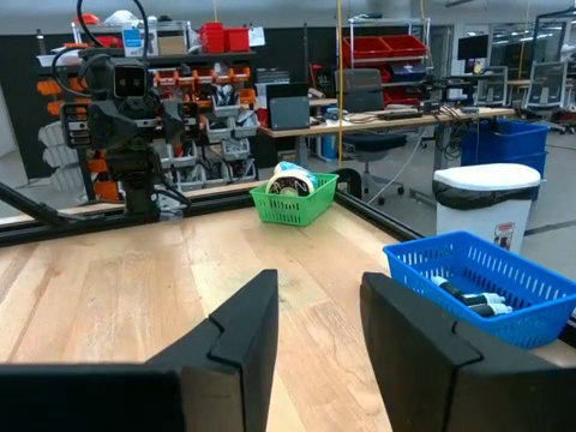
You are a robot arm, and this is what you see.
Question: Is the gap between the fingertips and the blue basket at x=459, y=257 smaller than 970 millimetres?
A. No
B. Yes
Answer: B. Yes

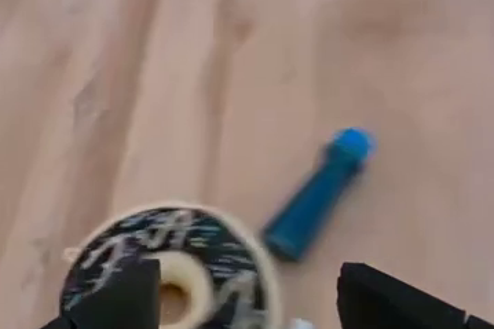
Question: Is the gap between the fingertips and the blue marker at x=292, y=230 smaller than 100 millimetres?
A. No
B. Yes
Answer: B. Yes

